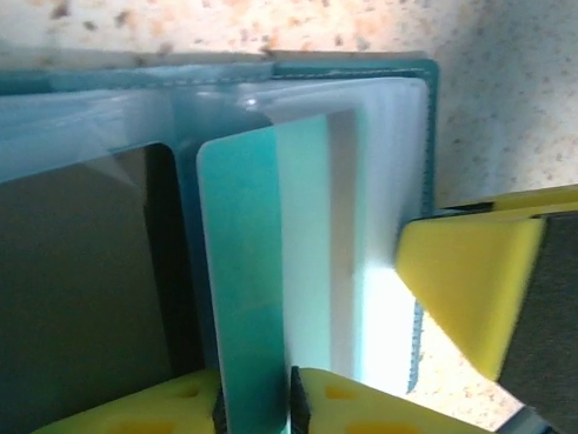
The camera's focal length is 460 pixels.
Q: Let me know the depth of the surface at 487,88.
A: 15.7cm
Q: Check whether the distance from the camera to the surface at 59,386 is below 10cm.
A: Yes
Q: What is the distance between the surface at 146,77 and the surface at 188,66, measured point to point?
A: 0.8cm
